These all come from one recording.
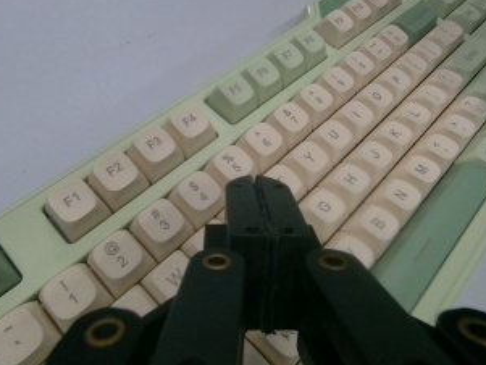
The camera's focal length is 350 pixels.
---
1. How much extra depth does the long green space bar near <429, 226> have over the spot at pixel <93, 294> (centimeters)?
3.5
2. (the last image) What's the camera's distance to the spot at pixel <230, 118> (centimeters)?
16.2
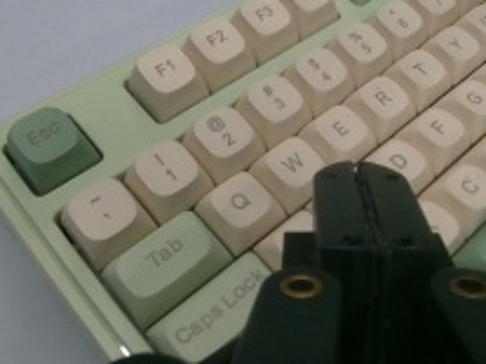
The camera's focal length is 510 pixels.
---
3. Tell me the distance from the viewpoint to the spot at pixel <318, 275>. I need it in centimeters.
7.0
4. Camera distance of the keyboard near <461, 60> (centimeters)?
16.3
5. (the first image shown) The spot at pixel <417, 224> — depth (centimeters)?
14.5
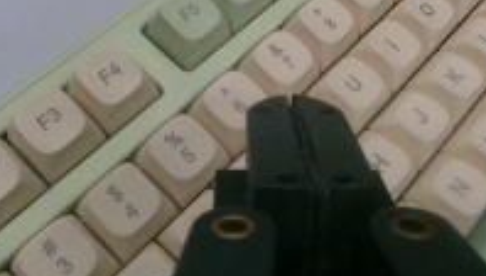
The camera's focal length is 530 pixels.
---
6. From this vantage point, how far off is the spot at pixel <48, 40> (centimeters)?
18.4
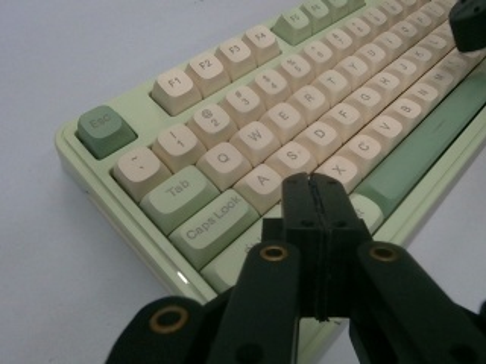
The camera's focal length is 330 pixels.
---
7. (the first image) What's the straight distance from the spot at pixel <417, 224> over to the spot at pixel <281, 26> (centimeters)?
17.8
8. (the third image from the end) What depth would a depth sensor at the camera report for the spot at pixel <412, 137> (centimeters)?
14.8
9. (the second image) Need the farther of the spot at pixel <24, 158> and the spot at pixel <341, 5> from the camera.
spot at pixel <341, 5>
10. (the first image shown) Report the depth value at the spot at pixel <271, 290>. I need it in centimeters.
7.7
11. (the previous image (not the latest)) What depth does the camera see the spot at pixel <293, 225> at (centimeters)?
7.6
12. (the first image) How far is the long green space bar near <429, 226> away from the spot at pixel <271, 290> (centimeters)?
9.5
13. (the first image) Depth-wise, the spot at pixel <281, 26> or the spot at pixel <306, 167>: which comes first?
spot at pixel <306, 167>
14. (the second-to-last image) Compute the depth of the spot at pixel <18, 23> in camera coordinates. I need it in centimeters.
18.7
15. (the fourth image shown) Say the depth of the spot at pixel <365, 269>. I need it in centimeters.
6.1
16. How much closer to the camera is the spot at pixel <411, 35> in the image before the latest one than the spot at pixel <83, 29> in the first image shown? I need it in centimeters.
7.9
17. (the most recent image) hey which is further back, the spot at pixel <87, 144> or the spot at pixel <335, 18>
spot at pixel <335, 18>
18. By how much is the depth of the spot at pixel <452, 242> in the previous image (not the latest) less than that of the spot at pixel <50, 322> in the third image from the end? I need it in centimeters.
8.4
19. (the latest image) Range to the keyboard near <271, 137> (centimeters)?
15.0
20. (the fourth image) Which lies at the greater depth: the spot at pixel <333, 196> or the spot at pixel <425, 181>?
spot at pixel <425, 181>
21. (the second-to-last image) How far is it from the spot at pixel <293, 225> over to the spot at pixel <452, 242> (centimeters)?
2.1
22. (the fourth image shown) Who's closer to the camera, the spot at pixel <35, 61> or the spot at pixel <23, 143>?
spot at pixel <23, 143>
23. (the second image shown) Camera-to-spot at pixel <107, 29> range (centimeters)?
21.6
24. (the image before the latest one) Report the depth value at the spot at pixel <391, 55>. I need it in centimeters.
15.3
